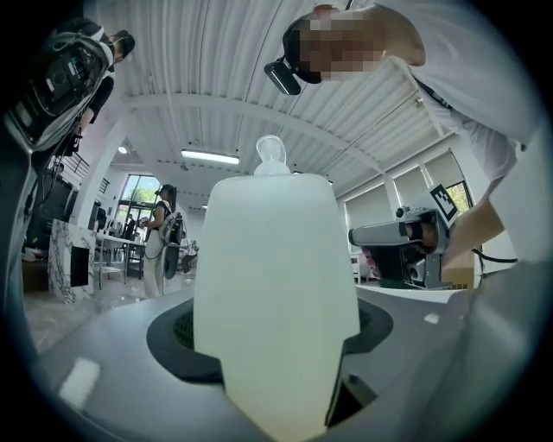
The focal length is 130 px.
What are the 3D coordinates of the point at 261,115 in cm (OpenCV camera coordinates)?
(-24.5, -160.3, 166.6)

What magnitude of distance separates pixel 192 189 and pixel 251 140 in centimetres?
320.3

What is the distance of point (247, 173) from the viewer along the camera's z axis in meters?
3.50

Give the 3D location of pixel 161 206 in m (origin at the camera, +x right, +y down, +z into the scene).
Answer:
(-1.446, -0.165, 1.301)

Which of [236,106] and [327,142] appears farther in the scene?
[327,142]

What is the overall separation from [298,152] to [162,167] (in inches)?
144.81

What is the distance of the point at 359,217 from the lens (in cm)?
386.5

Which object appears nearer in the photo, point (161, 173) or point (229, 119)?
point (229, 119)

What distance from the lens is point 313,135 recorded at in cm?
199.7

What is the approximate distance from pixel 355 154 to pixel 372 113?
3.117ft

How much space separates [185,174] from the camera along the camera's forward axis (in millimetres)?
3302

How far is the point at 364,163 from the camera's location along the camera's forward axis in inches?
111.45

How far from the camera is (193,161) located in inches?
111.14

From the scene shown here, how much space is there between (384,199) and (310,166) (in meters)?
2.32

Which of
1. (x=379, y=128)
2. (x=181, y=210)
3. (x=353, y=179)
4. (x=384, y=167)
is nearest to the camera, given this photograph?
(x=379, y=128)

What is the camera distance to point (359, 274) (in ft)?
9.39

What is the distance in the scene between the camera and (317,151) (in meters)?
2.63

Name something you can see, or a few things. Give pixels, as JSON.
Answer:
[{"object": "bottle", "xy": [271, 258]}]
